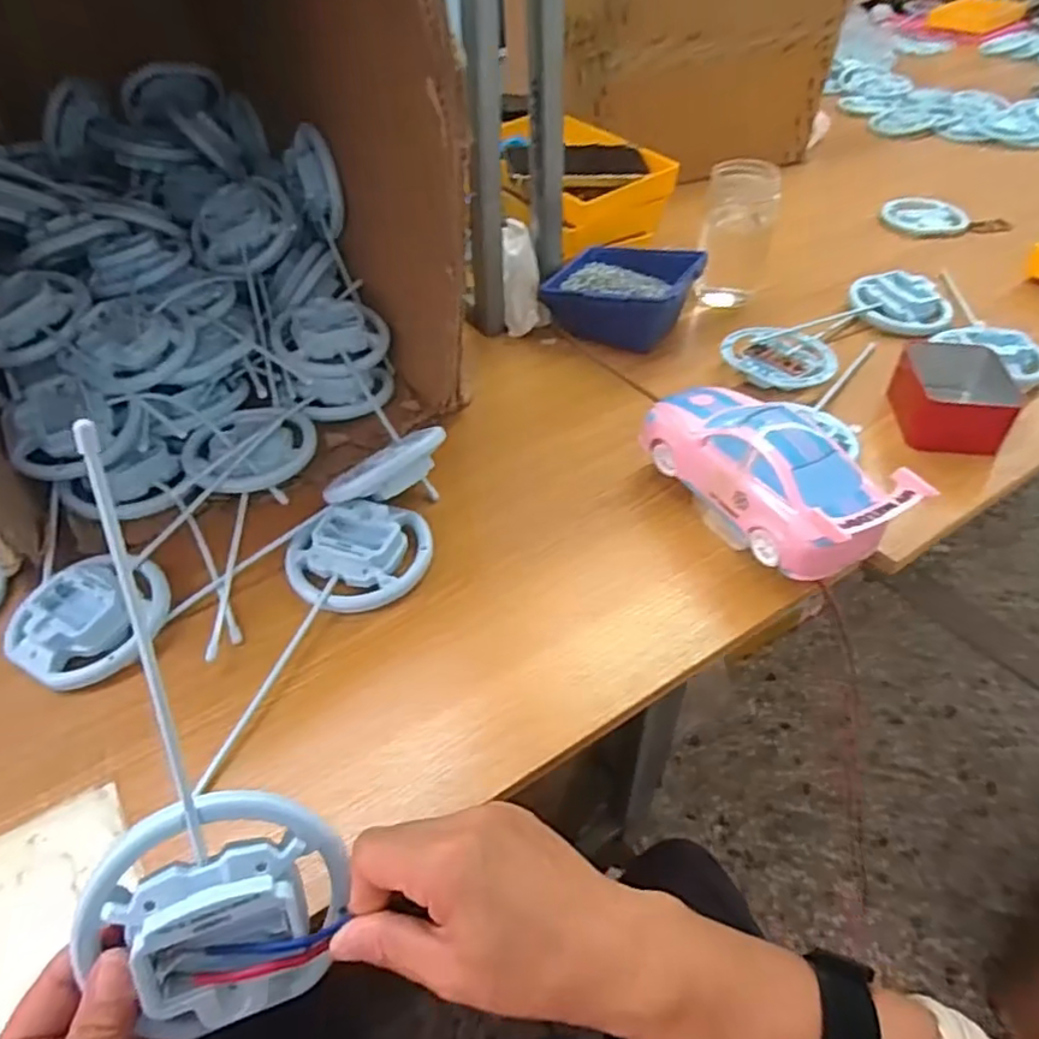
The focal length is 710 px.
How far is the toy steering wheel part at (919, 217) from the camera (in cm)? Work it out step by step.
Edges: (879, 218), (970, 218)
Actual size: about 11.7 cm
Size in the image = 970 - 879 = 91 px
Distance from the camera = focal length * actual size / size in the image = 710 * 11.7 / 91 = 91.3 cm
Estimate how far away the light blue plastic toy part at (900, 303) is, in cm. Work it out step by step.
Edges: (847, 294), (954, 312)
Actual size: about 11.3 cm
Size in the image = sqrt((954 - 847)^2 + (312 - 294)^2) = 109 px
Distance from the camera = focal length * actual size / size in the image = 710 * 11.3 / 109 = 73.6 cm
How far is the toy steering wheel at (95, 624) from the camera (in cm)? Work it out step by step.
Edges: (13, 665), (165, 575)
Actual size: about 12.1 cm
Size in the image = sqrt((165 - 13)^2 + (665 - 575)^2) = 177 px
Distance from the camera = focal length * actual size / size in the image = 710 * 12.1 / 177 = 48.5 cm
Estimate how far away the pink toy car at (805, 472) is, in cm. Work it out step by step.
Edges: (654, 404), (881, 542)
Actual size: about 19.0 cm
Size in the image = sqrt((881 - 654)^2 + (542 - 404)^2) = 266 px
Distance from the camera = focal length * actual size / size in the image = 710 * 19.0 / 266 = 50.7 cm
